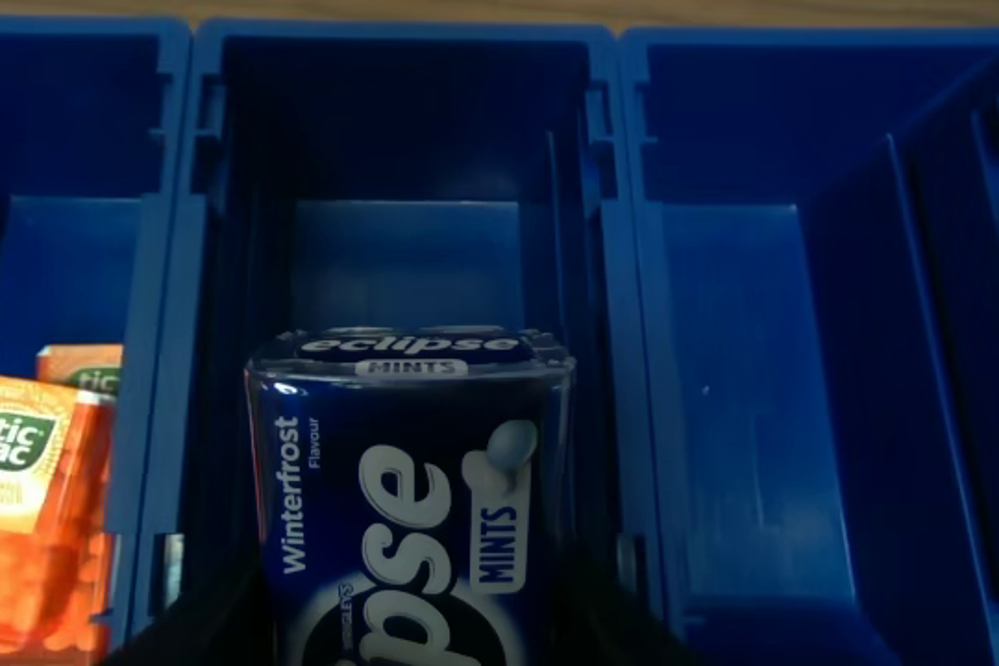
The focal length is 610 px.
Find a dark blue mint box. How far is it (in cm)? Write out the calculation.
Position in the image: (413, 491)
Edge pixels: (258, 497), (565, 497)
Size in the image = 565 − 258 = 307 px
Physical size ≈ 3.8 cm
Distance from the camera = focal length × physical size / size in the image = 610 × 3.8 / 307 = 7.6 cm
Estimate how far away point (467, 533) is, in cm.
7.2
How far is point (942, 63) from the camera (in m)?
0.15
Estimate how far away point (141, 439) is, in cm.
11.8
